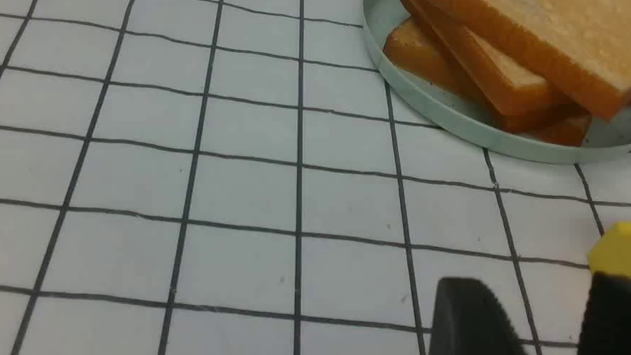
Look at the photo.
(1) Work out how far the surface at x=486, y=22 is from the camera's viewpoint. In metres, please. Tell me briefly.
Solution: The surface at x=486, y=22 is at a depth of 0.327 m.
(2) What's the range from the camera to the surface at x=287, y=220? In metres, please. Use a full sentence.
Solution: The camera sees the surface at x=287, y=220 at a depth of 0.276 m.
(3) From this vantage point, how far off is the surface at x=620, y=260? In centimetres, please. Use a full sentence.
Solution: The distance from the camera to the surface at x=620, y=260 is 27.3 cm.
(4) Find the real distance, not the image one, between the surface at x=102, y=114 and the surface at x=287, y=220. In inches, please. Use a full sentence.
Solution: The vector from the surface at x=102, y=114 to the surface at x=287, y=220 has a length of 4.0 in.
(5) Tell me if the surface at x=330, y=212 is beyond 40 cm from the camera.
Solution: no
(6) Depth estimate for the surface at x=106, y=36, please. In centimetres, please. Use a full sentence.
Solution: The surface at x=106, y=36 has a depth from the camera of 33.1 cm.
